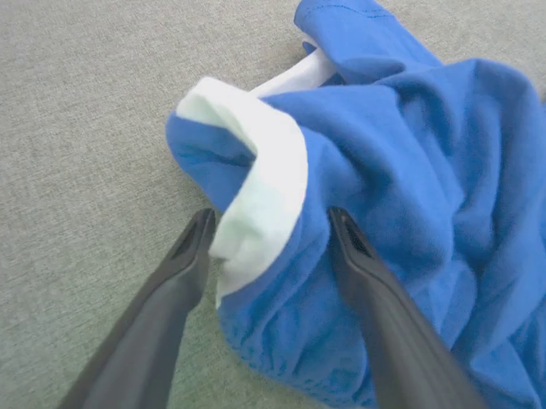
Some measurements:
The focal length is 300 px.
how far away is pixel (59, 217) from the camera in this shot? The distance from the camera to pixel (59, 217) comes out to 12.4 centimeters.
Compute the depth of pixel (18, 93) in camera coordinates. The distance from the camera to pixel (18, 93) comes out to 14.6 centimeters.
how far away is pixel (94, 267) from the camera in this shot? From where the picture was taken, pixel (94, 267) is about 11.9 centimeters away.
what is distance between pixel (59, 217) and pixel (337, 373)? Measured in 3D, the distance from pixel (59, 217) to pixel (337, 373) is 12.6 centimeters.
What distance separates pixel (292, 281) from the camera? The range from the camera to pixel (292, 281) is 8.7 centimeters.
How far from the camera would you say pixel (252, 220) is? Along the camera's viewing axis, pixel (252, 220) is 7.5 centimeters out.
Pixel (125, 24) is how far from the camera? Looking through the camera, pixel (125, 24) is about 18.0 centimeters away.
